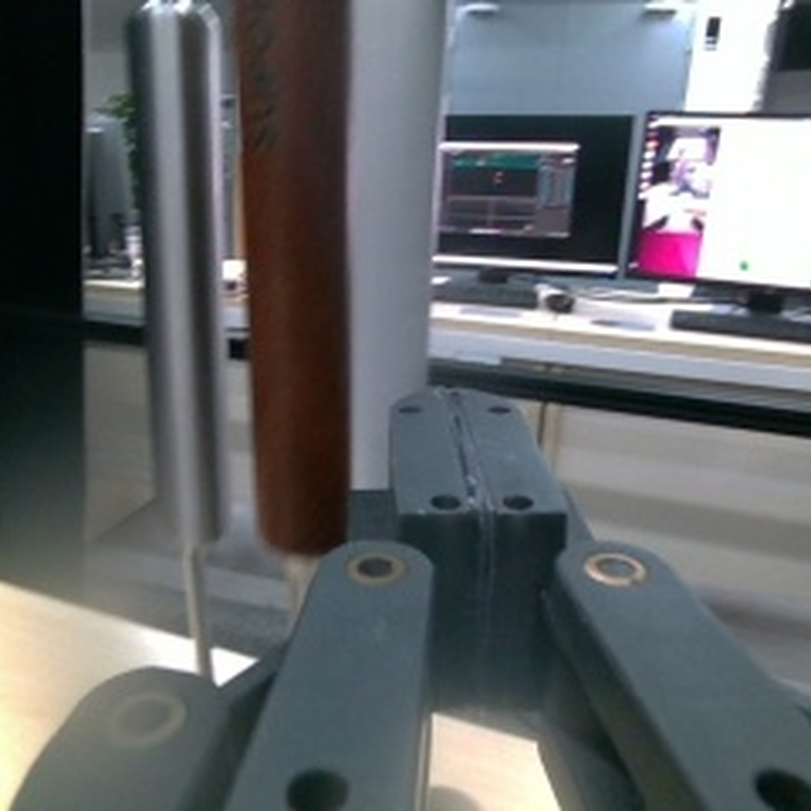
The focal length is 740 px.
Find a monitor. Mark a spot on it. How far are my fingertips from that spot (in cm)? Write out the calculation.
Where the fingertips would meet: at (441, 459), depth ≈ 11.2 cm
Monitor: at (532, 167), depth ≈ 167.8 cm
Ahead = object depth - fingertip depth = 167.8 - 11.2 = 156.6 cm
Right of the fingertips ≈ 33.5 cm
Down from the fingertips ≈ -55.4 cm
Total distance = sqrt(ahead^2 + right^2 + down^2) = sqrt(156.6^2 + 33.5^2 + (-55.4)^2) = 169.5 cm
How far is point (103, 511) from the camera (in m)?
2.043
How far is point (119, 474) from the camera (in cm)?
182.7
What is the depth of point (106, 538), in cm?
203.7
